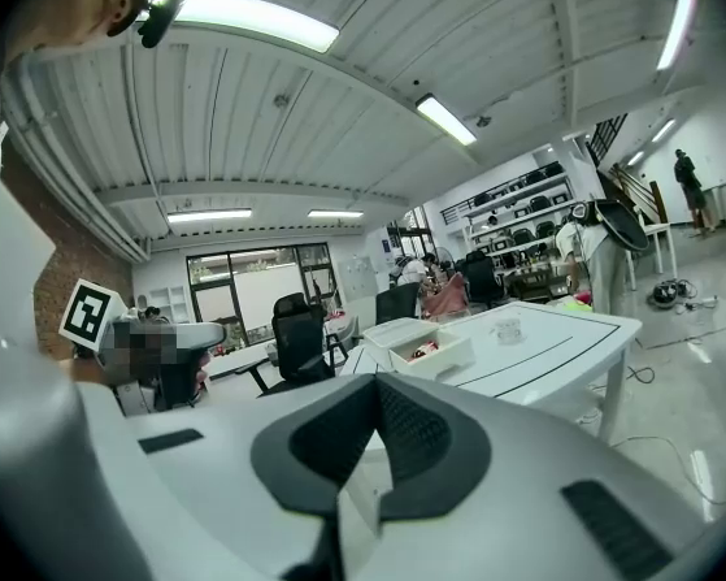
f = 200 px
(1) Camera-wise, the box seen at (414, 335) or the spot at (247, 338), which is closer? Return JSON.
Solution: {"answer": "box seen at (414, 335)"}
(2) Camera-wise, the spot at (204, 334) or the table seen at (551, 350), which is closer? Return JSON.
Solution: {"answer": "spot at (204, 334)"}
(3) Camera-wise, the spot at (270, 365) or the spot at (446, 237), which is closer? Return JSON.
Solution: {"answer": "spot at (270, 365)"}
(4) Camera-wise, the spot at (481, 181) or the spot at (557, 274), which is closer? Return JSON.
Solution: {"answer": "spot at (557, 274)"}
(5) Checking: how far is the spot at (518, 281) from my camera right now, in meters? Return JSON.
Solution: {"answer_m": 2.41}
